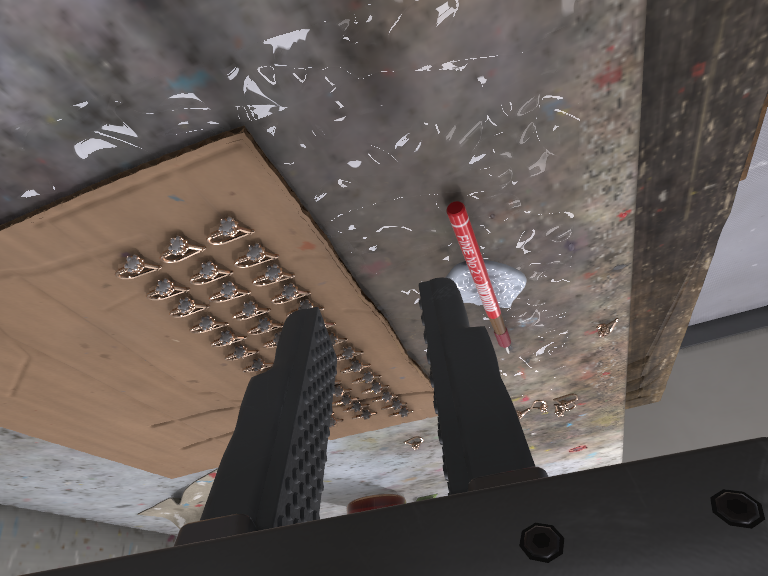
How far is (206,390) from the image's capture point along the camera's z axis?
0.293 meters

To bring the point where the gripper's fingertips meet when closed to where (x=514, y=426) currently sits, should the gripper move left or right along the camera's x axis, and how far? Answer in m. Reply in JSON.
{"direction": "right", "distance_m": 0.025}

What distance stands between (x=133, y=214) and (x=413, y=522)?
0.502 ft

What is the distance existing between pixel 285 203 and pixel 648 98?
0.499 ft

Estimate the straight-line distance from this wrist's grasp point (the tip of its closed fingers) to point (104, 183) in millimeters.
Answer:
99

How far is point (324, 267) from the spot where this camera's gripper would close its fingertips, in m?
0.065

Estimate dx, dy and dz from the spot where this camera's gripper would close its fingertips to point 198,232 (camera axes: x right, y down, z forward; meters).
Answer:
(-0.065, -0.030, 0.033)

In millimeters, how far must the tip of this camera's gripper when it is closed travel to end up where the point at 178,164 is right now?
79

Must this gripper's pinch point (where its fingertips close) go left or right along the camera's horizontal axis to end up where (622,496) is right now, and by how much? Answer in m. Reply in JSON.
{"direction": "right", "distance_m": 0.030}

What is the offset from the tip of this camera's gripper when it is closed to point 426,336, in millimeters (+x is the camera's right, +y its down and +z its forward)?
(12, 1, -31)

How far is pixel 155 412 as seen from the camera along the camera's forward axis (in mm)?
309

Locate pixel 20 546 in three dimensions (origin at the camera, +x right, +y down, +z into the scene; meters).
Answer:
(-0.303, 0.215, 0.432)

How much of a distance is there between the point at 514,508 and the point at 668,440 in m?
2.131

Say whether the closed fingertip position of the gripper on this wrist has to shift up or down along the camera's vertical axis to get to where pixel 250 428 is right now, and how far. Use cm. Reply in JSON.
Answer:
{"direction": "down", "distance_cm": 1.9}

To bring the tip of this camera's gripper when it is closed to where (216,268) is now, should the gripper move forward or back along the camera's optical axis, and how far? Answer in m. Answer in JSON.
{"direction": "forward", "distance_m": 0.045}

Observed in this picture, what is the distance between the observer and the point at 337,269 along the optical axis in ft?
0.696

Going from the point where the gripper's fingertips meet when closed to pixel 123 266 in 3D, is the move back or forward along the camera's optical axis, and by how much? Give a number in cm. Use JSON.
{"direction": "forward", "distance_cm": 4.3}

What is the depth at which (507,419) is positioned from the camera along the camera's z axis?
92 mm

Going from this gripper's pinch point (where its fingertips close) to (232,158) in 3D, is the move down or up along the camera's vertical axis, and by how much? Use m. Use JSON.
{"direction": "up", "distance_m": 0.051}

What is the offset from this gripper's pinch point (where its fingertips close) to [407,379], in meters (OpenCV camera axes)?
(0.016, 0.045, 0.159)
